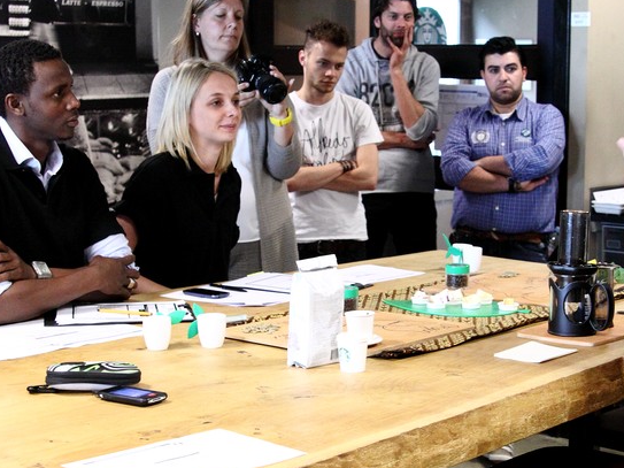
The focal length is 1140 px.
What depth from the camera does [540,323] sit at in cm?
280

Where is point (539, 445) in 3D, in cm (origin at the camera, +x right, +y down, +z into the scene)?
(93, 87, 465)

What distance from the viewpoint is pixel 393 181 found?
518 cm

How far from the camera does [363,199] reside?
205 inches

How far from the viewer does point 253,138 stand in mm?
3965

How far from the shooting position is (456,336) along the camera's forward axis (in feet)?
8.45

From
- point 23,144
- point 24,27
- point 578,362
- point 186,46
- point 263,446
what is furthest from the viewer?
point 24,27

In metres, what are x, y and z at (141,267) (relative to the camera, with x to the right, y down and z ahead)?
(-0.50, 0.10, 3.41)

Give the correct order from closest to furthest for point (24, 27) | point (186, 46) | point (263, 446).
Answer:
point (263, 446) < point (186, 46) < point (24, 27)

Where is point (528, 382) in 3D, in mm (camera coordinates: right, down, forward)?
(427, 293, 2239)

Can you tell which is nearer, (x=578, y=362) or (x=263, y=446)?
(x=263, y=446)

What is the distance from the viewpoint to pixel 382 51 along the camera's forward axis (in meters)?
5.21

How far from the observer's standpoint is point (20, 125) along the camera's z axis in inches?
116

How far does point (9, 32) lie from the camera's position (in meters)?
5.80

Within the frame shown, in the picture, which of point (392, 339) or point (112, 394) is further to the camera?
point (392, 339)

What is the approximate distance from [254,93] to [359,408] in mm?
2108

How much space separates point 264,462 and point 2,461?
39 centimetres

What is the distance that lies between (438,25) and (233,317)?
3.60 meters

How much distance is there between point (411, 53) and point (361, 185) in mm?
1006

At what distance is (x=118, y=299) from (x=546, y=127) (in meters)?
2.62

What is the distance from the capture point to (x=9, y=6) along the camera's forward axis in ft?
19.0

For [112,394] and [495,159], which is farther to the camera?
[495,159]

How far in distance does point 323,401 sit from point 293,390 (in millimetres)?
90
